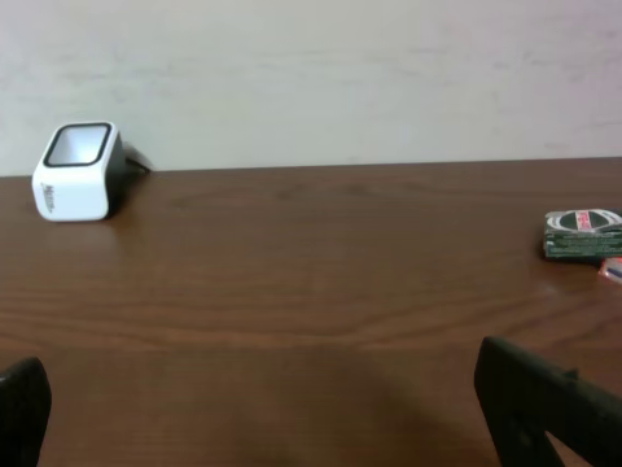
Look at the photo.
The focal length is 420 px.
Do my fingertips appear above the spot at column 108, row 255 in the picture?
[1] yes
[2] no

[2] no

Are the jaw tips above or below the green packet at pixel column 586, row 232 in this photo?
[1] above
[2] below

[2] below

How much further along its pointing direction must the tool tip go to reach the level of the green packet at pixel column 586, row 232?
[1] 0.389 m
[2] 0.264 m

[2] 0.264 m

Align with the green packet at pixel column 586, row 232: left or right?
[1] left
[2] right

[2] right

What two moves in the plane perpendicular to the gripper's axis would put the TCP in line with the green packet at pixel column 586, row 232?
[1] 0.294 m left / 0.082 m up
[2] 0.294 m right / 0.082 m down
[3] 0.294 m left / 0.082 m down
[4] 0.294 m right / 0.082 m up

[2] 0.294 m right / 0.082 m down

